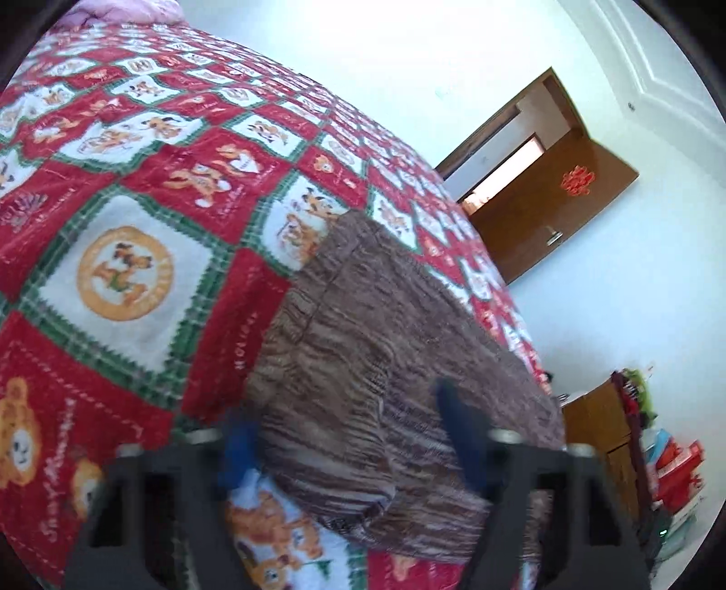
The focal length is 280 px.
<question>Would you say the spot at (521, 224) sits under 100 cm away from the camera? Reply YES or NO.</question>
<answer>NO</answer>
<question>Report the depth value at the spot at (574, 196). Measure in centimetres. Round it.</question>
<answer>164</answer>
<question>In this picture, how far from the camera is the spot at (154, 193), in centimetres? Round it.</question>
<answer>13</answer>
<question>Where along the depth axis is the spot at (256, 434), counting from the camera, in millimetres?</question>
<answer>88</answer>
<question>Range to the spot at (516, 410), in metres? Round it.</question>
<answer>0.24</answer>
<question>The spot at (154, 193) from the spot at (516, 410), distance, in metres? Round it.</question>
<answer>0.36</answer>
